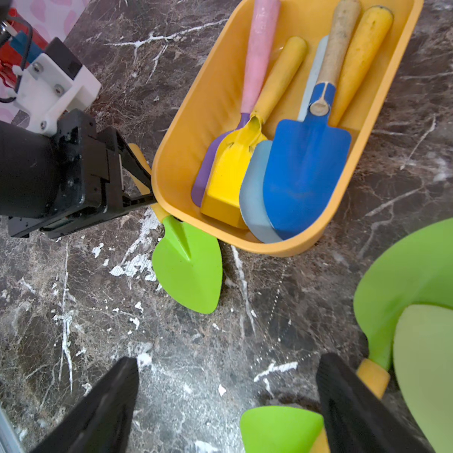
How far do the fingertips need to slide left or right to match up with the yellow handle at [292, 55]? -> Right 2.8 in.
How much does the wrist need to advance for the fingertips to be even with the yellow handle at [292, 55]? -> 9.8 in.
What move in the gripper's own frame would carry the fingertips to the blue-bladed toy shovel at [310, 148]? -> Right 2.8 in, up 1.9 in, forward 6.0 in.
